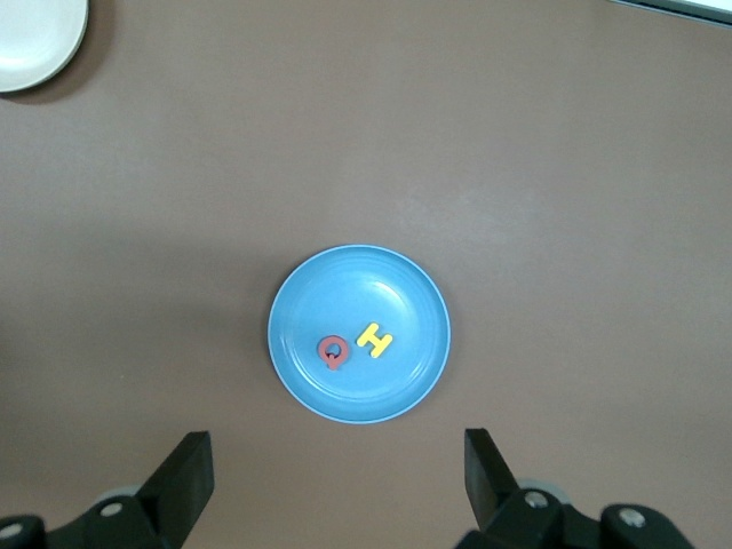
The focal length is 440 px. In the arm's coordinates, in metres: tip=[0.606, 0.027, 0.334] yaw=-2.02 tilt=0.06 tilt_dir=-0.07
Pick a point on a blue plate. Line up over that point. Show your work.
Blue plate: at (359, 320)
Going straight down, the gripper lands at: (362, 311)
Gap right in the picture ≈ -0.004 m
Gap up in the picture ≈ -0.011 m
Picture right, in the arm's axes = (cos(yaw), sin(yaw)) = (cos(-2.02), sin(-2.02)) = (-0.434, -0.901)
Picture up, in the arm's axes = (-sin(yaw), cos(yaw)) = (0.901, -0.434)
Move = gap right × picture right + gap up × picture up = -0.004 × (-0.434, -0.901) + (-0.011) × (0.901, -0.434) = (-0.008, 0.008) m
Goal = tip + move = (0.606, 0.027) + (-0.008, 0.008) = (0.598, 0.035) m
Length of the move = √((-0.008)² + 0.008²) = 0.011 m
Already lined up (within 0.02 m)? 0.011 < 0.02, so yes
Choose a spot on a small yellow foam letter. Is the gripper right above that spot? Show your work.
Small yellow foam letter: at (380, 343)
Going straight down, the gripper lands at: (362, 311)
Gap right in the picture ≈ 0.020 m
Gap up in the picture ≈ -0.036 m
Picture right, in the arm's axes = (cos(yaw), sin(yaw)) = (cos(-2.02), sin(-2.02)) = (-0.434, -0.901)
Picture up, in the arm's axes = (-sin(yaw), cos(yaw)) = (0.901, -0.434)
Move = gap right × picture right + gap up × picture up = 0.020 × (-0.434, -0.901) + (-0.036) × (0.901, -0.434) = (-0.041, -0.002) m
Goal = tip + move = (0.606, 0.027) + (-0.041, -0.002) = (0.565, 0.025) m
Length of the move = √((-0.041)² + (-0.002)²) = 0.041 m
Lined up (within 0.02 m)? 0.041 ≥ 0.02, so no
